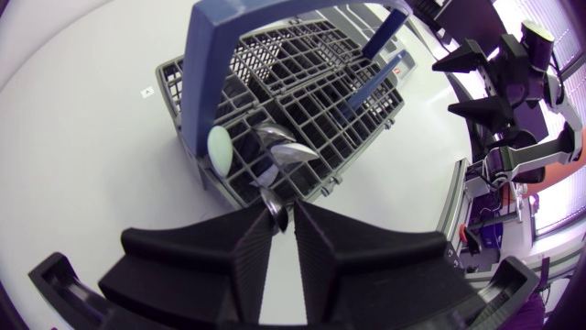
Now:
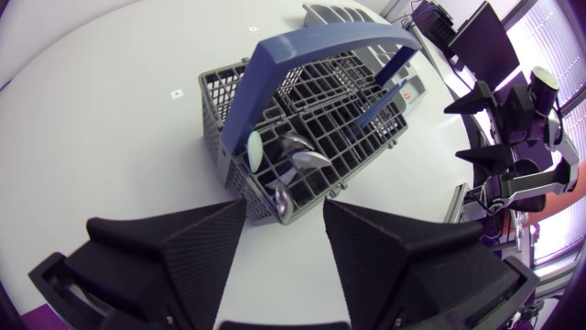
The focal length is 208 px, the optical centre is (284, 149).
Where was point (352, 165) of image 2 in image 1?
[346, 153]
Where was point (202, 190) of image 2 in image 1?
[184, 194]
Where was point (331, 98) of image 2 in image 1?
[314, 76]
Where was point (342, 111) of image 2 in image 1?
[328, 90]
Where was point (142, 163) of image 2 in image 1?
[117, 173]
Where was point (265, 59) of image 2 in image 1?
[202, 23]
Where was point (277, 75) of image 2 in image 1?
[225, 44]
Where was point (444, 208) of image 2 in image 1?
[445, 186]
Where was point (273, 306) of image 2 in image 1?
[274, 312]
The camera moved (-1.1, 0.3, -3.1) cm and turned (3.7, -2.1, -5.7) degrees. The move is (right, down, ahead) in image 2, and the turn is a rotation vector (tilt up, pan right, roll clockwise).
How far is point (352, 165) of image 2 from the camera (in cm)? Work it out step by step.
In image 1: (346, 153)
Lens distortion: small
Without the rotation = (346, 153) rotated by (-3.7, 2.1, 5.7) degrees = (353, 173)
Shift in y = 173 - 165 = 8 px, too small to triangulate
Depth ~ 18.8 cm
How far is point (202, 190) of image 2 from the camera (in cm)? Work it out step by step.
In image 1: (184, 194)
Lens distortion: too large to triangulate
Depth ~ 24.5 cm
